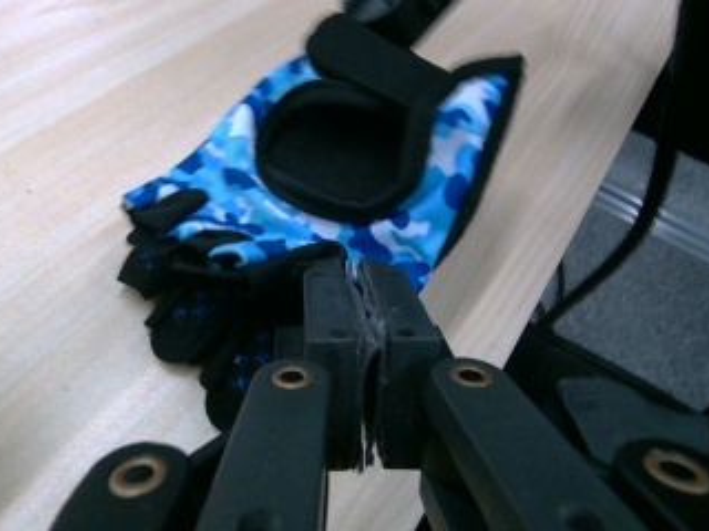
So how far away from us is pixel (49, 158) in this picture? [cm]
It's roughly 17 cm from the lens.

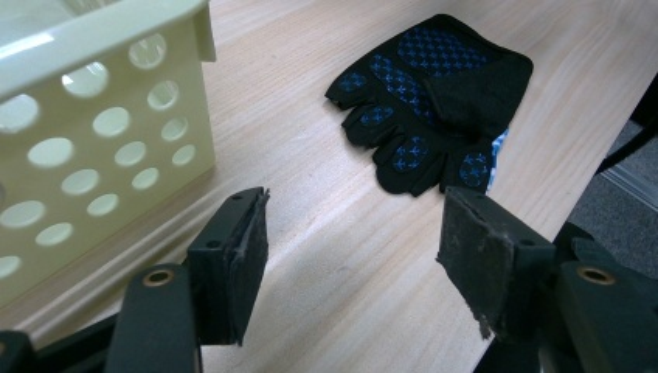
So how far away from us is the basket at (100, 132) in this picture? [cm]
It's roughly 9 cm from the lens.

